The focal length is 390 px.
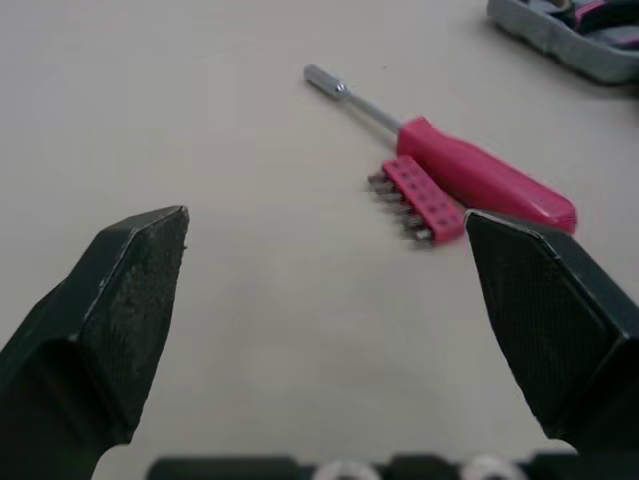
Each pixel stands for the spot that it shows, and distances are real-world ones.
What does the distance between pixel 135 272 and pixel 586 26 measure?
312 millimetres

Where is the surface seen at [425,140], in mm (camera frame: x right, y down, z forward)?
(53, -49, 193)

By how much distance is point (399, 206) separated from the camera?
18.0cm

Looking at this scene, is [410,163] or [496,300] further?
[410,163]

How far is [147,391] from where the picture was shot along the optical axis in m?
0.073

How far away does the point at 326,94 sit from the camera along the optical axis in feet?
0.813

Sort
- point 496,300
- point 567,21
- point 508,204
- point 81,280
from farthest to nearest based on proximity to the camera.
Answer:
1. point 567,21
2. point 508,204
3. point 496,300
4. point 81,280

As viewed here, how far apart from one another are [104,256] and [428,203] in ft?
0.454

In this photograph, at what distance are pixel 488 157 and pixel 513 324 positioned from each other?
121 millimetres

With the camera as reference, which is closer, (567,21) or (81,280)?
(81,280)

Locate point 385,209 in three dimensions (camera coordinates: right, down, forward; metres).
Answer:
(0.031, -0.014, 0.180)

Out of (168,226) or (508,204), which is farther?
(508,204)

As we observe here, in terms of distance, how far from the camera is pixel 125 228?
0.071 metres

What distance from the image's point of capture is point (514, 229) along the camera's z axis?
77 millimetres

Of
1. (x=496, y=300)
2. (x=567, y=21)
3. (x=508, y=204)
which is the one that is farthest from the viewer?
(x=567, y=21)

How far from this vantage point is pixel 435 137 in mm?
192

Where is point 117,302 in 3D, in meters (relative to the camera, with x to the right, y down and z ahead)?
(-0.032, 0.010, 0.062)

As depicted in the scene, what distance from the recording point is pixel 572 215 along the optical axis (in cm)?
15.5

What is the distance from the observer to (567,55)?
9.62 inches

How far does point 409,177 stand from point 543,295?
0.124 metres

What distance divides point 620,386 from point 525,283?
0.072 feet

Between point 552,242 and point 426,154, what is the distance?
131 millimetres

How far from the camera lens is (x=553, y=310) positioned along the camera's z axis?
0.216 ft
